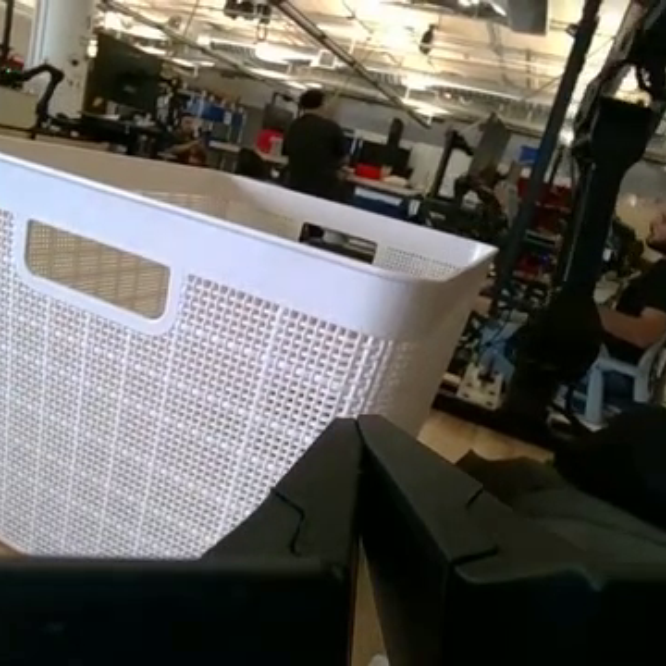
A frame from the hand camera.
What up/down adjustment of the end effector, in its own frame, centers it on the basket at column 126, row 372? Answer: Down 54 millimetres.
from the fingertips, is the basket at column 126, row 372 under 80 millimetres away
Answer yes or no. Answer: No.
